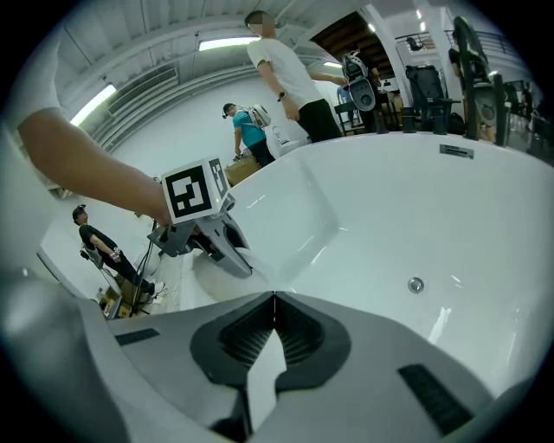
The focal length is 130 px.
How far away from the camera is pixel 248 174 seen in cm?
215.5

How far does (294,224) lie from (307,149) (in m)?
0.400

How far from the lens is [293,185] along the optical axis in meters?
0.665

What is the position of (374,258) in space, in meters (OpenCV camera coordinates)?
(0.411, 0.137, 0.472)

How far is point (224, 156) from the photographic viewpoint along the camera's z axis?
2.451 m

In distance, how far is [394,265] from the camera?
40.5 cm

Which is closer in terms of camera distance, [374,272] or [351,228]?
[374,272]

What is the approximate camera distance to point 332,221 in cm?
68.1

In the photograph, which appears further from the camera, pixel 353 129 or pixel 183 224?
pixel 353 129

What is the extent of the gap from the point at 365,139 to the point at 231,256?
0.555 m

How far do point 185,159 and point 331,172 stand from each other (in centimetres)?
276.1

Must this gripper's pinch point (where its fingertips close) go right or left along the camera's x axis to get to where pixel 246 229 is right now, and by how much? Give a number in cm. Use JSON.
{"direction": "left", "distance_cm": 13.5}

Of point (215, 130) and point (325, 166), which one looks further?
point (215, 130)

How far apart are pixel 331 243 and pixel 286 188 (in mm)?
365

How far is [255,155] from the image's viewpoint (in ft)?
6.832

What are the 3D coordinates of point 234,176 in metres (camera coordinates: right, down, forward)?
(-0.705, -0.809, 2.034)

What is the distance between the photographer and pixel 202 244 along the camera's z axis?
0.184 meters

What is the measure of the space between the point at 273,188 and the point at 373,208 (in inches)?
18.10

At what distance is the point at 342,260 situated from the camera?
54.3 centimetres

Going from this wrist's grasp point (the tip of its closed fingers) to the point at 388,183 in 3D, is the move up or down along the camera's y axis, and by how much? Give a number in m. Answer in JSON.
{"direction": "up", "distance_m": 0.203}

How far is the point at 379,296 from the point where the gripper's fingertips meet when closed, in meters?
0.493

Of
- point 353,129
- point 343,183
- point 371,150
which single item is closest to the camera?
point 371,150

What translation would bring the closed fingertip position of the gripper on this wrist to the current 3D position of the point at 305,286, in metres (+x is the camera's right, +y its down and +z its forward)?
(0.132, 0.209, 0.421)

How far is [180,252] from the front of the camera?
177mm

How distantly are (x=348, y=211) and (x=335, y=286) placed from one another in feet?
1.157

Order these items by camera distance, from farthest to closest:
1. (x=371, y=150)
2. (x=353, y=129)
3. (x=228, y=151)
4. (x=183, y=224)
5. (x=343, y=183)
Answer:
(x=228, y=151) > (x=353, y=129) > (x=343, y=183) > (x=371, y=150) > (x=183, y=224)

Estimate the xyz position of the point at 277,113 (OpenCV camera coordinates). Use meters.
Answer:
(0.014, -2.782, 2.669)
